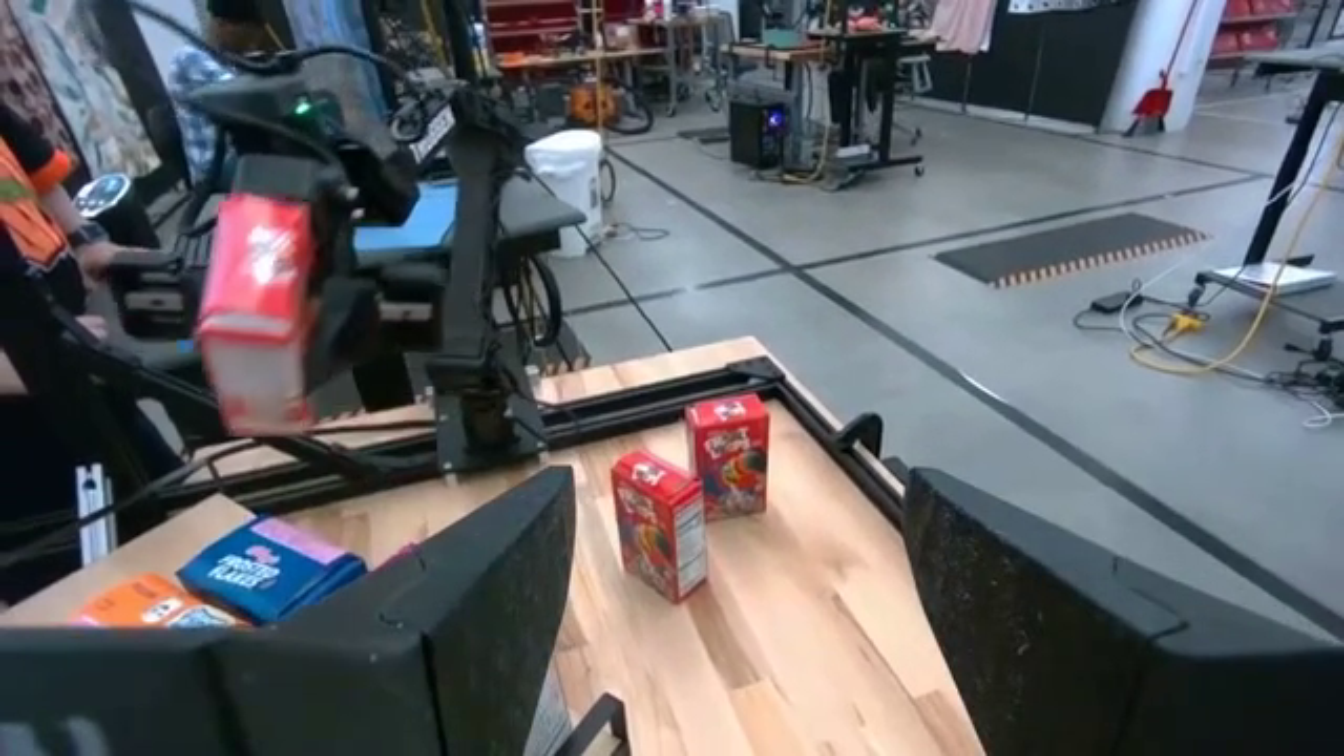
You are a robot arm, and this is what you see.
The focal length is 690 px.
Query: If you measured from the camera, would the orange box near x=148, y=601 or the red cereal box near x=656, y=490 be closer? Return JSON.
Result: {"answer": "orange box"}
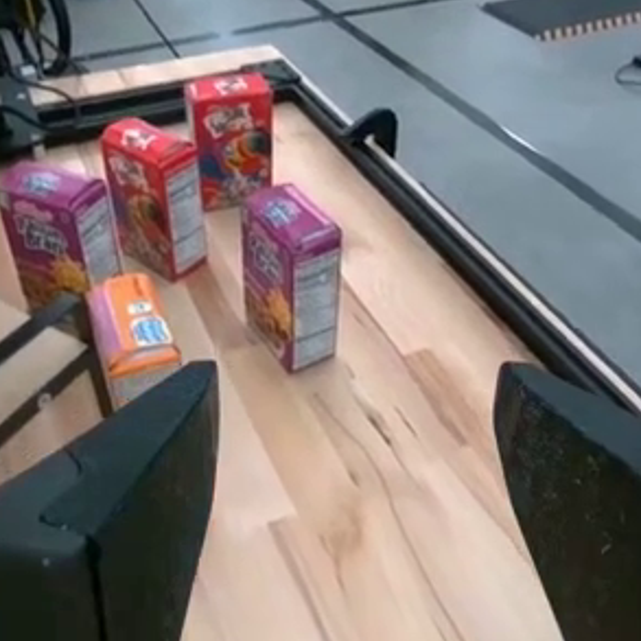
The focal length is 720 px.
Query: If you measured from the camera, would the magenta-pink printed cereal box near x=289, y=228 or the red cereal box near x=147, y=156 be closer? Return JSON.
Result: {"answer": "magenta-pink printed cereal box"}
